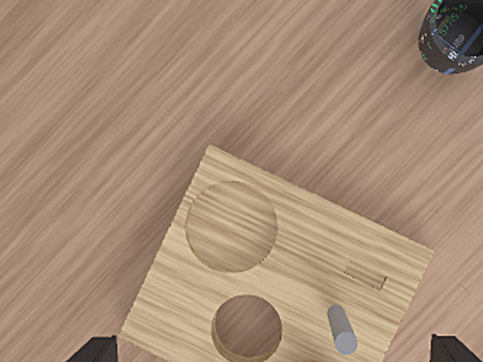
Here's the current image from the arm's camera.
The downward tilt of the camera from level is 84 degrees.
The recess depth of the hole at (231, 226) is 0.6 centimetres.
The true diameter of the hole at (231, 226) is 5.0 centimetres.
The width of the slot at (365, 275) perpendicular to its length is 0.8 centimetres.
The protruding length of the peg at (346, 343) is 5.3 centimetres.
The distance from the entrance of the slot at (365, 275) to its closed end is 0.3 centimetres.
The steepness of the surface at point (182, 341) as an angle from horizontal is 0 degrees.
